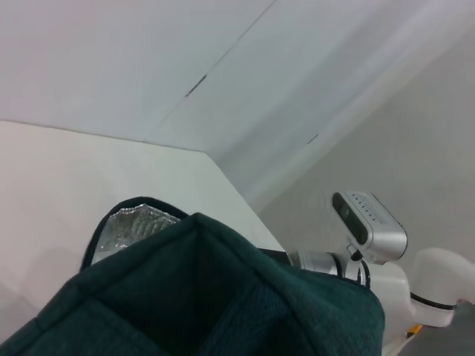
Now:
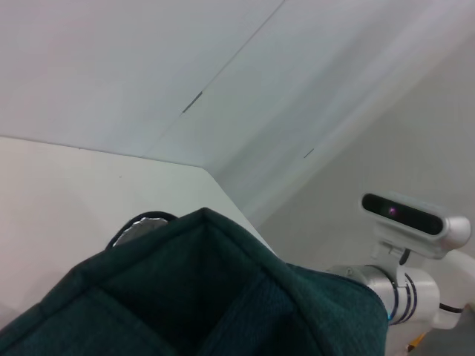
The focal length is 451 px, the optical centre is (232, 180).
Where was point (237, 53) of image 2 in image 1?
[242, 37]
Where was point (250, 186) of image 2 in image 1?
[252, 172]
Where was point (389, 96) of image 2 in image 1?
[395, 83]
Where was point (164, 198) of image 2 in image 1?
[165, 183]
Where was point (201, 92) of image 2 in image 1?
[204, 76]
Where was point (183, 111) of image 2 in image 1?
[186, 96]
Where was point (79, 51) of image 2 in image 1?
[79, 33]
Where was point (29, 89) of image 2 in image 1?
[28, 71]
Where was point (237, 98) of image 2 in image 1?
[241, 83]
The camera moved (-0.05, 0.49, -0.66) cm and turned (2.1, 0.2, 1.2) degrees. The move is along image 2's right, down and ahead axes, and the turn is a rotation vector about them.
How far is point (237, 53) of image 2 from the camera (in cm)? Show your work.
In image 1: (242, 37)
Lens distortion: small
With the camera's turn undone = (242, 37) rotated by (-2.1, -0.2, -1.2) degrees = (238, 55)
Shift in y = 55 - 53 = 2 px, too small to triangulate
Depth ≈ 66.3 cm
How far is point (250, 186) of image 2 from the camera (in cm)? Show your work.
In image 1: (252, 172)
Lens distortion: small
With the camera's turn undone = (252, 172) rotated by (-2.1, -0.2, -1.2) degrees = (250, 188)
Shift in y = 188 - 186 = 2 px, too small to triangulate
Depth ≈ 128.5 cm
